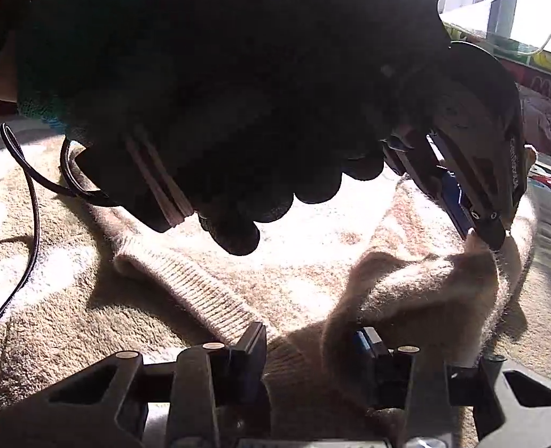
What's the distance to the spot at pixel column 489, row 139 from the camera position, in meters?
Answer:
Roughly 0.146 m.
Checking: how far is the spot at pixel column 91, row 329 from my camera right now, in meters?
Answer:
About 0.169 m from the camera.
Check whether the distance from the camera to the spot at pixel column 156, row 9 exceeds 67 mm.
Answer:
yes
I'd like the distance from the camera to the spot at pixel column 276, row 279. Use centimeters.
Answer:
Looks like 22.4 cm.
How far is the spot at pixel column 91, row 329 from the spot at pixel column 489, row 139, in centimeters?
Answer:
Somewhere around 19.6 cm.
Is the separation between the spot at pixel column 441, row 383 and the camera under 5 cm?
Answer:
no
